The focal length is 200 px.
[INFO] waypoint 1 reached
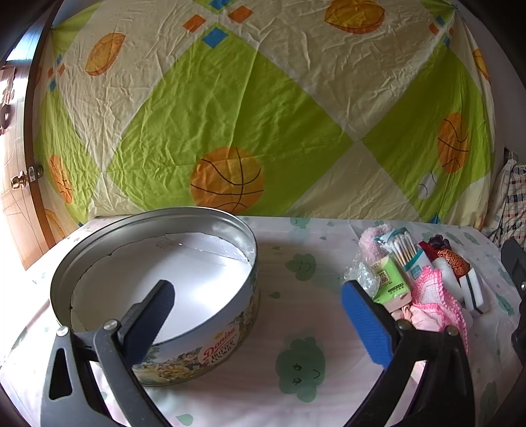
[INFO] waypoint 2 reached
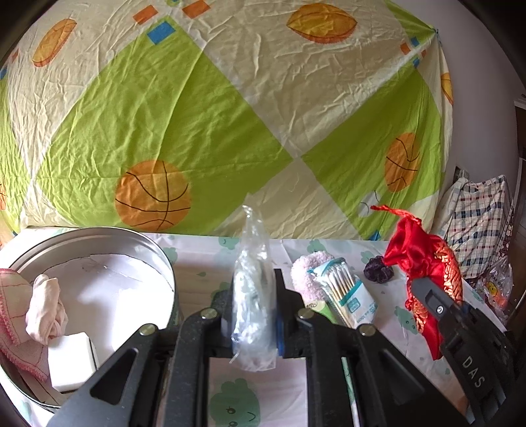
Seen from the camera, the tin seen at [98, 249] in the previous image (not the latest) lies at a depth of 10 in.
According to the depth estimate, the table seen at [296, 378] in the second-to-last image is 5 in from the camera.
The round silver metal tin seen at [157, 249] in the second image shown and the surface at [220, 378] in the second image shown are 6 in apart.
